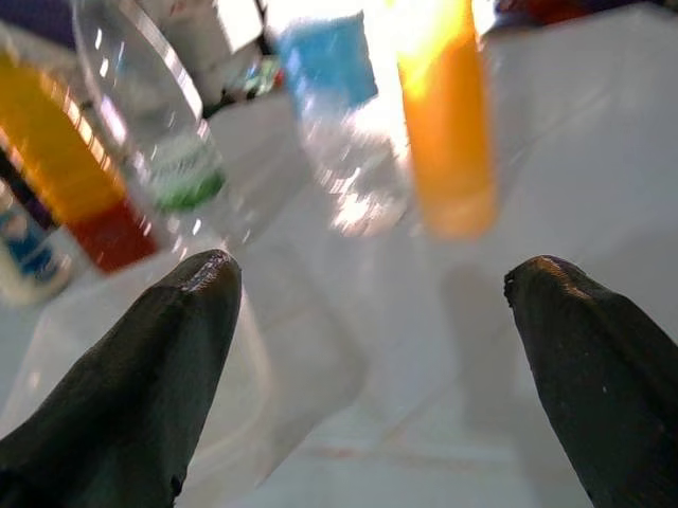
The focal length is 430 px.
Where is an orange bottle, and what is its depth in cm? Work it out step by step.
Location: (50, 143)
Opposite edges: (28, 184), (98, 139)
Size in the image = √((98 - 28)² + (184 - 139)²) = 83 px
True size ≈ 6.4 cm
Depth = focal length · true size / size in the image = 430 · 6.4 / 83 = 33.2 cm
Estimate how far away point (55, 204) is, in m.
0.342
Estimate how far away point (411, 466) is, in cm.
17.3
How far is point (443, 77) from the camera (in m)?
0.236
